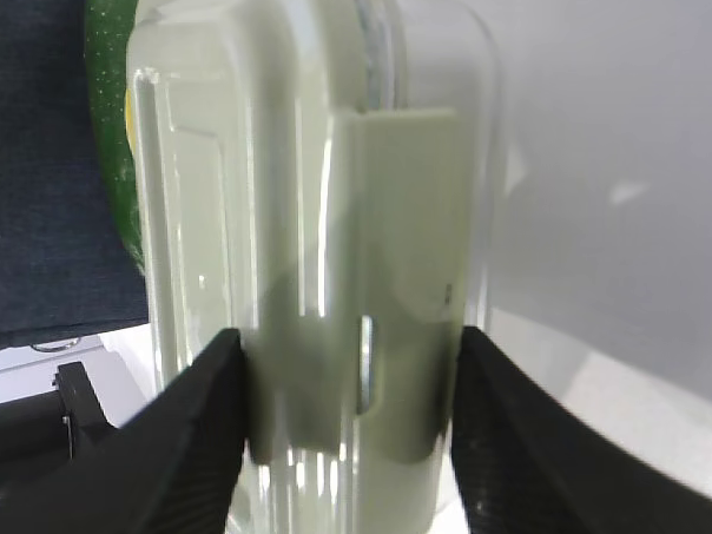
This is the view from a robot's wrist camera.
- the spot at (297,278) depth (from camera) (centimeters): 10
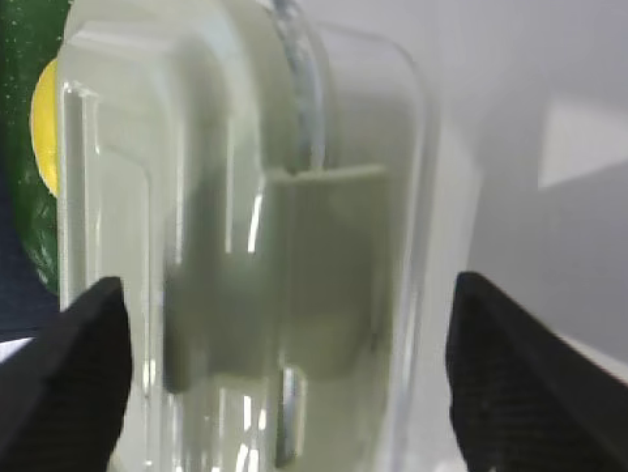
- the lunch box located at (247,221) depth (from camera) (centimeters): 11
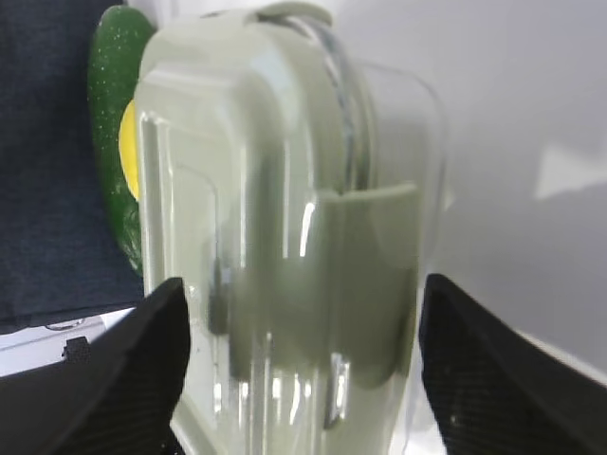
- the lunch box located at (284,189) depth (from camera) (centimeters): 10
